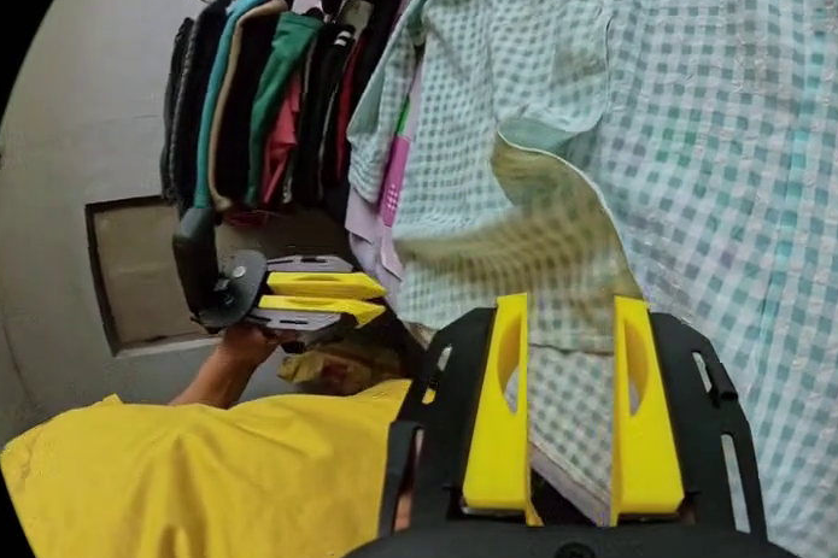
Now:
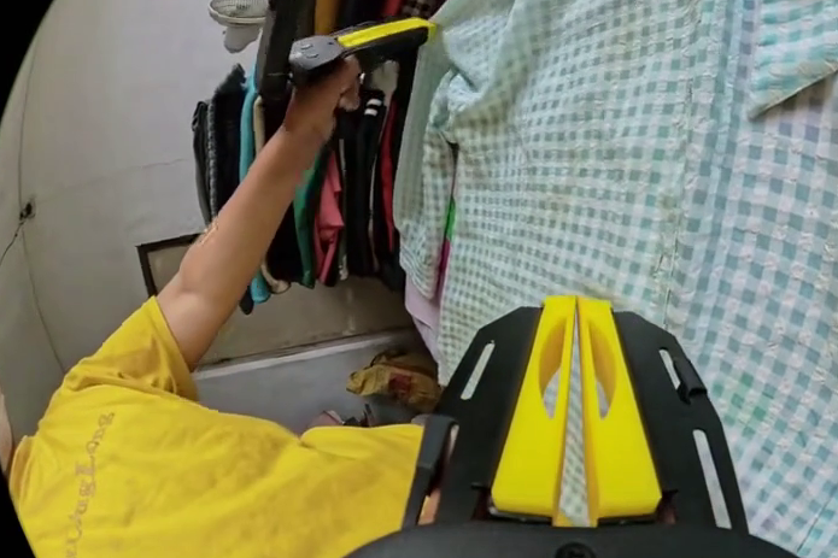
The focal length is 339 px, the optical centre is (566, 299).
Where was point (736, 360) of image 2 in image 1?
[664, 102]
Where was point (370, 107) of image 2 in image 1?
[340, 38]
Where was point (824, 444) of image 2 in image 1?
[762, 144]
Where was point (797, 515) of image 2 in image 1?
[760, 236]
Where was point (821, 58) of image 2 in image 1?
out of view
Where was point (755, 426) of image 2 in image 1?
[692, 151]
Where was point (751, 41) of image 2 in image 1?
out of view
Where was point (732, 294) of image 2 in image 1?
[654, 54]
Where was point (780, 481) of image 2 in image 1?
[730, 200]
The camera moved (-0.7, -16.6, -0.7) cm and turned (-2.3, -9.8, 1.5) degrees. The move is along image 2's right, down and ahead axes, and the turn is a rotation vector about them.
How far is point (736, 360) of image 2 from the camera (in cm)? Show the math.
Match in image 1: (664, 102)
Lens distortion: too large to triangulate
Estimated depth ≈ 17.6 cm
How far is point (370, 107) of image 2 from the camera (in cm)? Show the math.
Match in image 1: (340, 38)
Lens distortion: too large to triangulate
Estimated depth ≈ 53.0 cm
